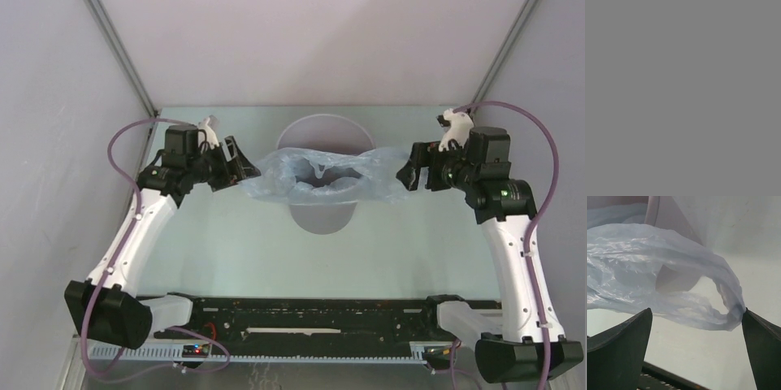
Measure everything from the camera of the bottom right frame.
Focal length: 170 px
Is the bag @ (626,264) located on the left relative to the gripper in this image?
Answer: Yes
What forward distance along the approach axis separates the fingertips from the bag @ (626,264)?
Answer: 0.049m
